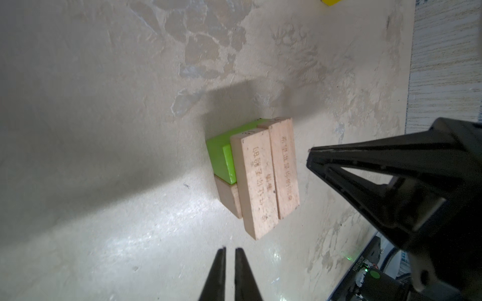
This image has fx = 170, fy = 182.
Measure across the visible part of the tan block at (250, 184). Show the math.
Actual span ≈ 2.7 cm
Opposite edges: (237, 186), (273, 181)
Span in the image = √((273 - 237)² + (186 - 181)²) = 36 px
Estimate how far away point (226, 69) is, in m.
0.143
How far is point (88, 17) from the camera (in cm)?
9.5
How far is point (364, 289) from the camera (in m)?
0.328
